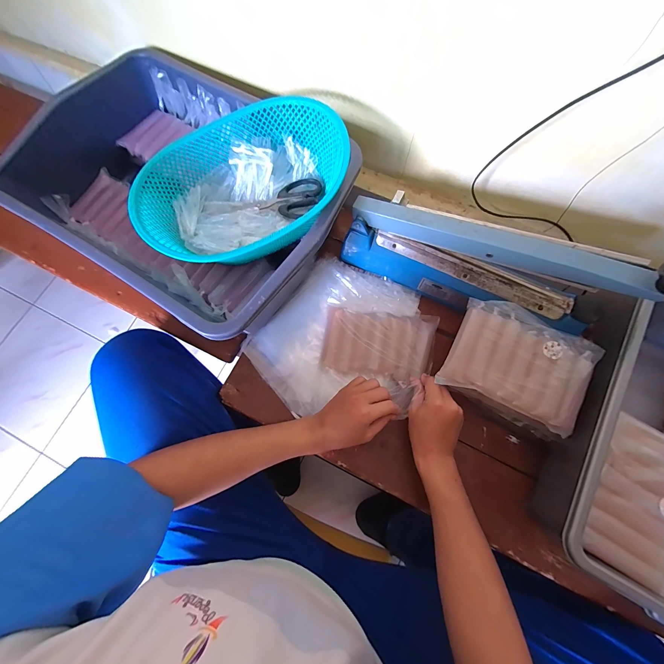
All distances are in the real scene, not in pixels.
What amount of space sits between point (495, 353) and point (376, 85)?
697 mm

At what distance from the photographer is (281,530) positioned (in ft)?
1.486

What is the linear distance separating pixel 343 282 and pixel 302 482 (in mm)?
499

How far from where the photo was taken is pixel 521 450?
0.456 metres

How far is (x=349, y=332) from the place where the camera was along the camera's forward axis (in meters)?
0.488

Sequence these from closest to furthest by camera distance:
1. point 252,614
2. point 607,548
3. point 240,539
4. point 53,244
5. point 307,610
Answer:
1. point 252,614
2. point 307,610
3. point 607,548
4. point 240,539
5. point 53,244

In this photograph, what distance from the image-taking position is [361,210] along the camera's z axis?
44.7 cm

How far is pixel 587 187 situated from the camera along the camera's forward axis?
41.4cm

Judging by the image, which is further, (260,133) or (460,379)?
(260,133)

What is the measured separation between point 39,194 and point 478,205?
2.446 feet

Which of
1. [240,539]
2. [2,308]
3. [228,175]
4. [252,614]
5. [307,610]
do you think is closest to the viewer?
[252,614]

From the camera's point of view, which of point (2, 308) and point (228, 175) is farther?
point (2, 308)

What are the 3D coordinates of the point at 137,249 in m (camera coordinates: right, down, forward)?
(-0.347, -0.148, 0.519)

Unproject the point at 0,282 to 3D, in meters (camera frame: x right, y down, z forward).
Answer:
(-0.986, -0.147, 0.865)

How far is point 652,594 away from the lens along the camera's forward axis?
1.085 ft

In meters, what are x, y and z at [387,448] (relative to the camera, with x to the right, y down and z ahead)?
(0.089, 0.187, 0.468)

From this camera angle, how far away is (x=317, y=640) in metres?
0.252

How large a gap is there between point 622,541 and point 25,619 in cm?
55.8

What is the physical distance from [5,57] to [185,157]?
29.01 inches

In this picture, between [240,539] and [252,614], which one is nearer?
[252,614]

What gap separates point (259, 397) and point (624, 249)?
2.038 feet

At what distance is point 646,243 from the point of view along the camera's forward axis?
0.432 metres

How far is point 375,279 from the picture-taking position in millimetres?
530
